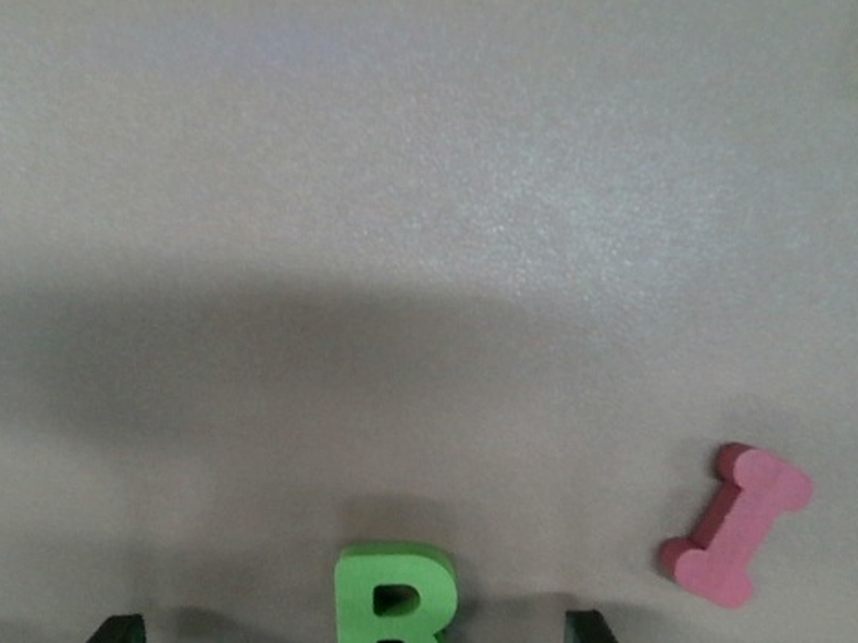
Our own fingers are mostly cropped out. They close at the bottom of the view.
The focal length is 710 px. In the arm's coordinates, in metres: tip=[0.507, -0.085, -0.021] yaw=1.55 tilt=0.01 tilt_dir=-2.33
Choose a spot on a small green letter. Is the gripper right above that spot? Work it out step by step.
Small green letter: at (394, 585)
Spot straight below the gripper: (357, 625)
Error right in the picture ≈ 0.009 m
Error up in the picture ≈ 0.016 m
Picture right, in the arm's axes = (cos(yaw), sin(yaw)) = (cos(1.55), sin(1.55)) = (0.021, 1.000)
Picture up, in the arm's axes = (-sin(yaw), cos(yaw)) = (-1.000, 0.021)
Move = error right * picture right + error up * picture up = 0.009 * (0.021, 1.000) + 0.016 * (-1.000, 0.021) = (-0.016, 0.009) m
Goal = tip + move = (0.507, -0.085) + (-0.016, 0.009) = (0.491, -0.076) m
Length of the move = sqrt((-0.016)^2 + 0.009^2) = 0.018 m
Lined up (within 0.02 m)? 0.018 < 0.02, so yes
